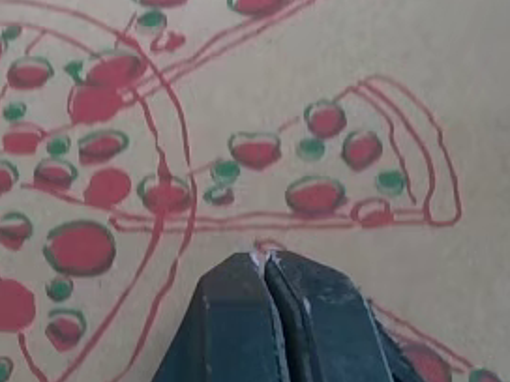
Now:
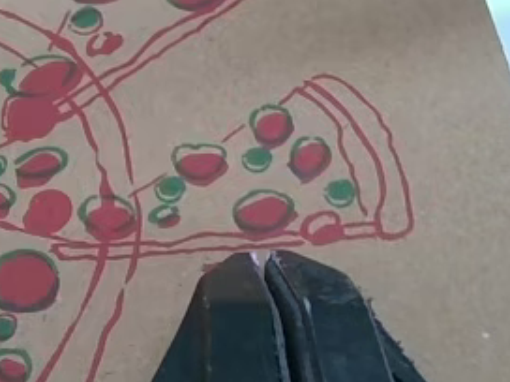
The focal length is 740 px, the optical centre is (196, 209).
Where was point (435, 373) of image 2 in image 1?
[480, 354]
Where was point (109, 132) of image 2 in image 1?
[169, 119]
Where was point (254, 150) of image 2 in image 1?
[307, 141]
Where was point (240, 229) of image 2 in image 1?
[292, 210]
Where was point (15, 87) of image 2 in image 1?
[82, 77]
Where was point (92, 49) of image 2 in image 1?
[156, 47]
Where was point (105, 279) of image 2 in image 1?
[160, 250]
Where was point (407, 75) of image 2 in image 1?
[458, 81]
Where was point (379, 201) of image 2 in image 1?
[428, 191]
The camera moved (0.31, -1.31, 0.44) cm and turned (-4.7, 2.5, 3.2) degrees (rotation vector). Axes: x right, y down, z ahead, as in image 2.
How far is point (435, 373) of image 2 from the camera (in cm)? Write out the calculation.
In image 1: (480, 354)
Lens distortion: small
With the camera's turn undone = (480, 354) rotated by (4.7, -2.5, -3.2) degrees = (446, 275)
Shift in y = 275 - 373 = -98 px
Pixels from centre = 275 - 209 = 66 px
Depth = (focal length * move down - pixels from centre * move ahead) / shift = (740 * (-1.31) - 66 * 0.44) / (-98) = (-969.4 - 29.04) / (-98) = -998.44 / (-98) = 10.2 cm
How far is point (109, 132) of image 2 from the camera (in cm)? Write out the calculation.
In image 1: (169, 119)
Lens distortion: small
With the camera's turn undone = (169, 119) rotated by (4.7, -2.5, -3.2) degrees = (129, 59)
Shift in y = 59 - 132 = -73 px
Pixels from centre = 59 - 209 = -150 px
Depth = (focal length * move down - pixels from centre * move ahead) / shift = (740 * (-1.31) - (-150) * 0.44) / (-73) = (-969.4 - (-66)) / (-73) = -903.4 / (-73) = 12.4 cm
